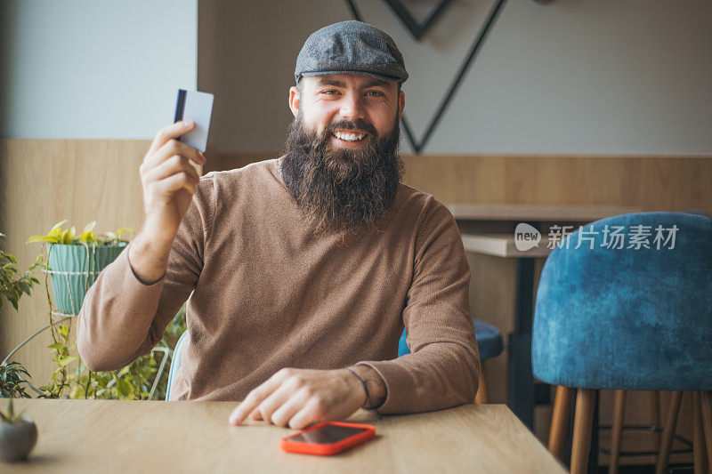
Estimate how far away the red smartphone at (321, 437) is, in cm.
74.5
